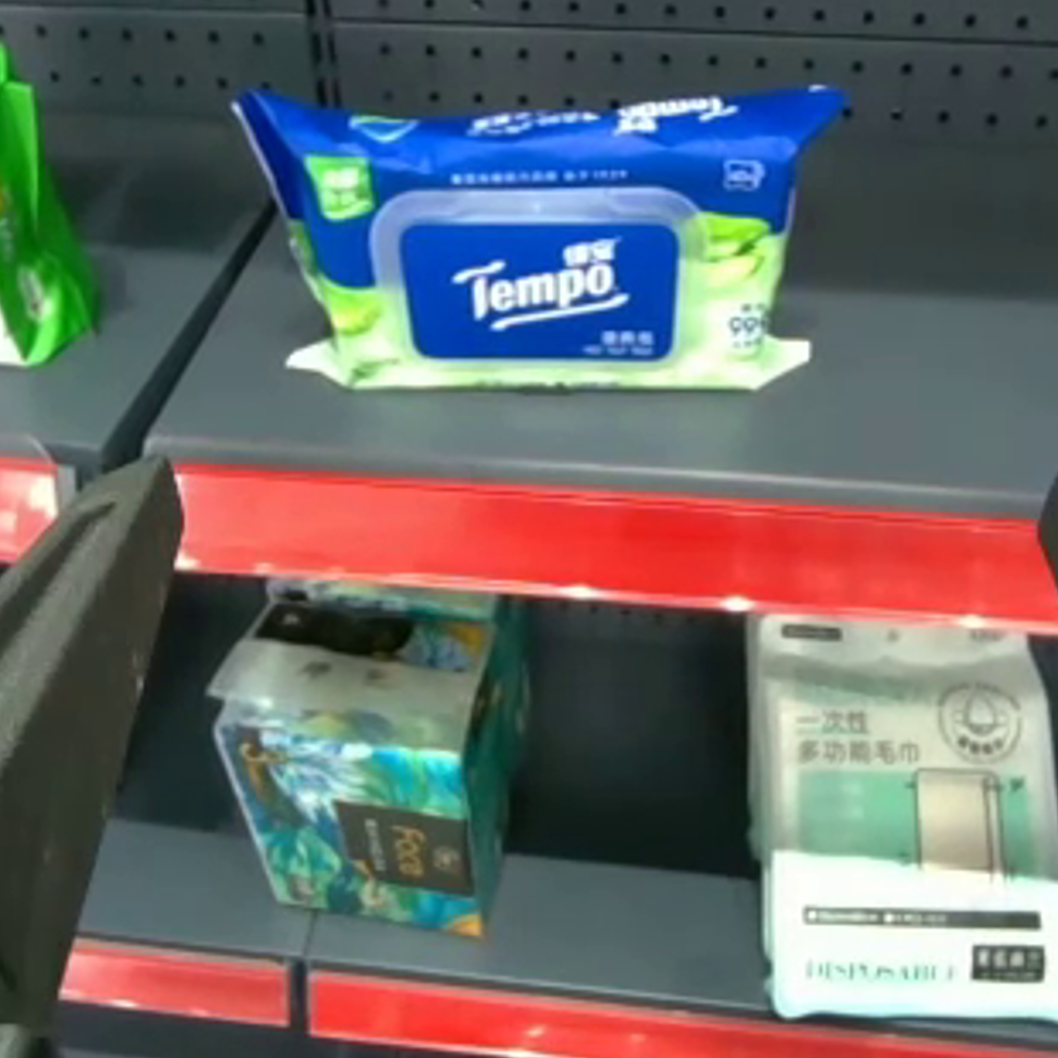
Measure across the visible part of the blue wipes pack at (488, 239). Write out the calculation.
Actual size ≈ 17.7 cm
Edges: (292, 241), (787, 238)
Size in pixels = √((787 - 292)² + (241 - 238)²) = 495 px
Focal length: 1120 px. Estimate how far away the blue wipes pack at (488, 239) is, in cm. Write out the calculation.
Distance = focal length × actual size / size in pixels = 1120 × 17.7 / 495 = 40.0 cm
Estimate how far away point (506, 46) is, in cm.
60.5
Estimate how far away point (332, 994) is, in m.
0.70
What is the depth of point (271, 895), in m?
0.74
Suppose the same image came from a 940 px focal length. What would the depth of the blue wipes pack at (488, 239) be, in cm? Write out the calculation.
Distance = focal length × actual size / size in pixels = 940 × 17.7 / 495 = 33.6 cm
